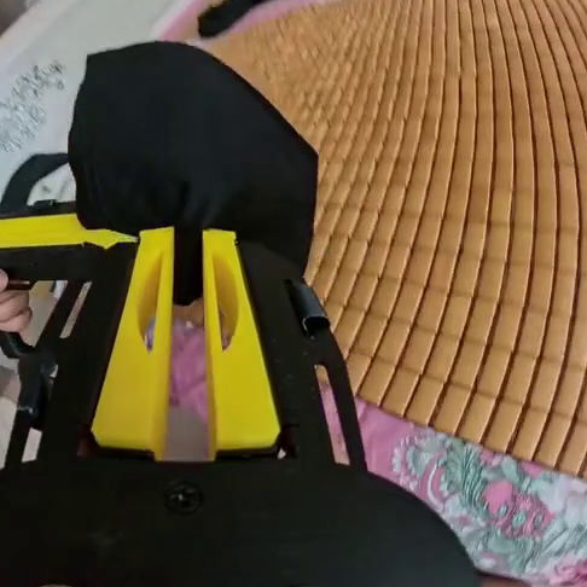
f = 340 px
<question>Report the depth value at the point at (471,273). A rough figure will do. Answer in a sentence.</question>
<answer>The point at (471,273) has a depth from the camera of 35 cm.</answer>
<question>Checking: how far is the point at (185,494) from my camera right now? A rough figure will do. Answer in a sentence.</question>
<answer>The point at (185,494) appears at a camera distance of 5 cm.</answer>
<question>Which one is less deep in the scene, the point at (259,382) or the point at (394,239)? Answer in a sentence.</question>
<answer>When the point at (259,382) and the point at (394,239) are compared by distance to the camera, the closer is the point at (259,382).</answer>
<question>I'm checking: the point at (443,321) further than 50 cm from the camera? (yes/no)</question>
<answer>no</answer>
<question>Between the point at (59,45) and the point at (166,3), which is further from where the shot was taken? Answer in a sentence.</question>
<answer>Of the point at (166,3) and the point at (59,45), the one farther from the camera is the point at (166,3).</answer>
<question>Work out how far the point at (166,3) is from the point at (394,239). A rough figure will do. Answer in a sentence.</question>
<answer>distance from the point at (166,3) to the point at (394,239) is roughly 178 cm</answer>
